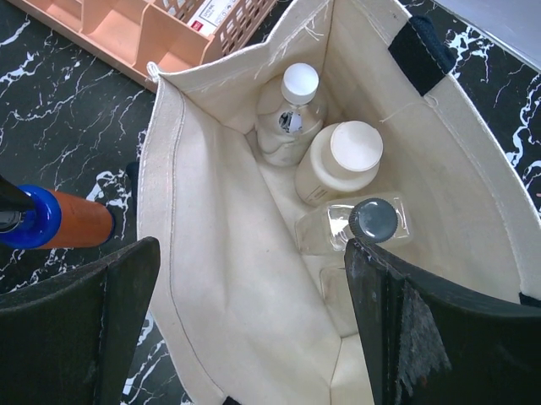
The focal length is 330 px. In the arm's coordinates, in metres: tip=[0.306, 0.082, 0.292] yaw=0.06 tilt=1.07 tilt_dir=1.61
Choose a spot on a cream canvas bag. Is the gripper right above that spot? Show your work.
Cream canvas bag: pixel (211, 278)
Spot straight below the gripper: (250, 258)
Error right in the picture: about -0.033 m
Error up in the picture: about -0.019 m
Picture right, in the arm's axes = (cos(yaw), sin(yaw)) = (cos(0.06), sin(0.06)) = (0.998, 0.060)
Picture up, in the arm's axes = (-sin(yaw), cos(yaw)) = (-0.060, 0.998)
Move = error right * picture right + error up * picture up = -0.033 * (0.998, 0.060) + (-0.019) * (-0.060, 0.998) = (-0.032, -0.021) m
New position = tip + move = (0.306, 0.082) + (-0.032, -0.021) = (0.274, 0.061) m
Length of the move = sqrt((-0.032)^2 + (-0.021)^2) = 0.038 m
Lined up (within 0.02 m)? 0.038 >= 0.02, so no
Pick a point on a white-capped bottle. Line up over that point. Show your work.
White-capped bottle: pixel (287, 114)
Spot straight below the gripper: (250, 258)
Error right in the picture: about 0.034 m
Error up in the picture: about 0.135 m
Picture right, in the arm's axes = (cos(yaw), sin(yaw)) = (cos(0.06), sin(0.06)) = (0.998, 0.060)
Picture up, in the arm's axes = (-sin(yaw), cos(yaw)) = (-0.060, 0.998)
Move = error right * picture right + error up * picture up = 0.034 * (0.998, 0.060) + 0.135 * (-0.060, 0.998) = (0.026, 0.137) m
New position = tip + move = (0.306, 0.082) + (0.026, 0.137) = (0.332, 0.219) m
Length of the move = sqrt(0.026^2 + 0.137^2) = 0.139 m
Lined up to begin with (within 0.02 m)? 0.139 >= 0.02, so no
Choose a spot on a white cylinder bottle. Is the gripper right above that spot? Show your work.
White cylinder bottle: pixel (343, 160)
Spot straight below the gripper: (250, 258)
Error right in the picture: about 0.078 m
Error up in the picture: about 0.079 m
Picture right, in the arm's axes = (cos(yaw), sin(yaw)) = (cos(0.06), sin(0.06)) = (0.998, 0.060)
Picture up, in the arm's axes = (-sin(yaw), cos(yaw)) = (-0.060, 0.998)
Move = error right * picture right + error up * picture up = 0.078 * (0.998, 0.060) + 0.079 * (-0.060, 0.998) = (0.073, 0.084) m
New position = tip + move = (0.306, 0.082) + (0.073, 0.084) = (0.379, 0.166) m
Length of the move = sqrt(0.073^2 + 0.084^2) = 0.111 m
Lined up (within 0.02 m)? 0.111 >= 0.02, so no
